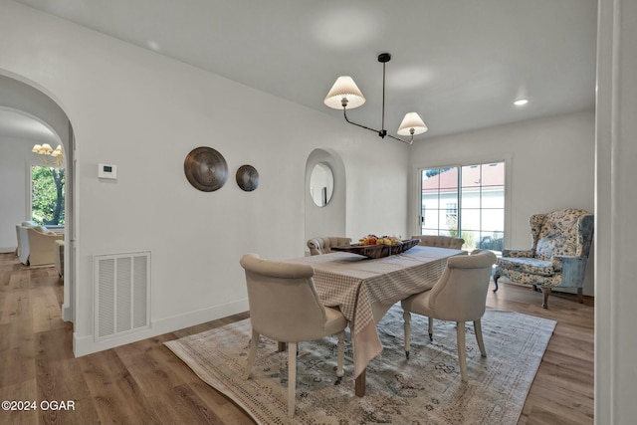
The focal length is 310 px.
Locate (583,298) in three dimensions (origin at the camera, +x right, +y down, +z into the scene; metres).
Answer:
(3.55, 1.14, 4.10)

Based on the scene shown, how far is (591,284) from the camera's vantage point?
4242mm

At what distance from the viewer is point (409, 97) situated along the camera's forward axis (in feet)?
12.3

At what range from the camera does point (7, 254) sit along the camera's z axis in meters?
7.11

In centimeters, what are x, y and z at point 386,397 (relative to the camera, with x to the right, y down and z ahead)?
(42, 114, 188)

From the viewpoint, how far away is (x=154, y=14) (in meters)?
2.29

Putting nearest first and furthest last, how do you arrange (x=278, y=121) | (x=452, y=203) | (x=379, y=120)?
(x=278, y=121) < (x=379, y=120) < (x=452, y=203)

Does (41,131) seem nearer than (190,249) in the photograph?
No

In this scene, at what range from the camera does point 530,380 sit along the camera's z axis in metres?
2.09

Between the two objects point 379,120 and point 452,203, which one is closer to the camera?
point 379,120

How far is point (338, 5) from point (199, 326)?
3.03m

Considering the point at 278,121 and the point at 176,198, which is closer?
the point at 176,198

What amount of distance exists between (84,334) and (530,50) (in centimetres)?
442

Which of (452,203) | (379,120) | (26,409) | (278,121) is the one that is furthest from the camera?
(452,203)

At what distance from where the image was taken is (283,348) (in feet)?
8.18

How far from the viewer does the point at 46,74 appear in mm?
2283

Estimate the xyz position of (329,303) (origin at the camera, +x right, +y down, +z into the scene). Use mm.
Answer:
(75, 594, 2012)

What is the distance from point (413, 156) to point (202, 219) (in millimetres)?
4410

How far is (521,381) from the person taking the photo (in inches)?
81.7

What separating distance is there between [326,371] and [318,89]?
2926 mm

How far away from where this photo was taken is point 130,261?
104 inches

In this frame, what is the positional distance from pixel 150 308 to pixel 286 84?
8.77 ft

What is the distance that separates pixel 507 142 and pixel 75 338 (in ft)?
19.4
